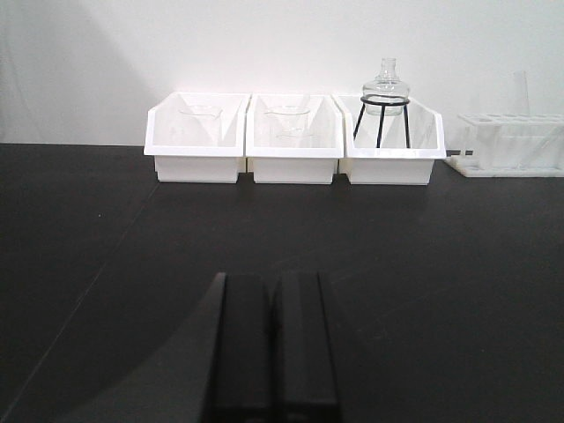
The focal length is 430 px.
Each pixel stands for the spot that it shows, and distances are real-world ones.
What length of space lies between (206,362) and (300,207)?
0.550 meters

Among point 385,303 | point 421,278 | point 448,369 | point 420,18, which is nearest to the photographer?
point 448,369

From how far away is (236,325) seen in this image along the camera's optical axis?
0.091 metres

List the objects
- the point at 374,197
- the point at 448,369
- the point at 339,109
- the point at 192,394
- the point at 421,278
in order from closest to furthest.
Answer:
the point at 192,394
the point at 448,369
the point at 421,278
the point at 374,197
the point at 339,109

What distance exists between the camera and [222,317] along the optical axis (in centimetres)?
9.2

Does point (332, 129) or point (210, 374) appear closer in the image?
point (210, 374)

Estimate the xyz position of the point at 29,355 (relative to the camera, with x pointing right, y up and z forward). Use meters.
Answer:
(-0.193, -0.129, 0.346)

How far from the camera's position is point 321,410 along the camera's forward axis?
0.224 ft

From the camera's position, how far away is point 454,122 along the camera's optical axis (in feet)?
2.910

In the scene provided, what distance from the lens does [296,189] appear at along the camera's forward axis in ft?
2.246

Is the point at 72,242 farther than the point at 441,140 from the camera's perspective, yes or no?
No

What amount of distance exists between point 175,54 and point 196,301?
22.14 inches

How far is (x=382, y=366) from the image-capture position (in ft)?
1.132

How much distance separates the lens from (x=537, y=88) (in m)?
0.859

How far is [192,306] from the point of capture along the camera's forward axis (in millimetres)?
410

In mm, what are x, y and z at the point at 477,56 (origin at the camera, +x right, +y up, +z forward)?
(386, 258, 833)

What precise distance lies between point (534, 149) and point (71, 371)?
0.765 metres

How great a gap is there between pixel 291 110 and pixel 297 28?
6.26 inches

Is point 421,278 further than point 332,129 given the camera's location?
No

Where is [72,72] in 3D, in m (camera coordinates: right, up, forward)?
(-0.383, 0.230, 0.837)

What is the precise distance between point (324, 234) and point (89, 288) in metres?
0.276

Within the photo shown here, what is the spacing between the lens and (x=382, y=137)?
0.768 metres
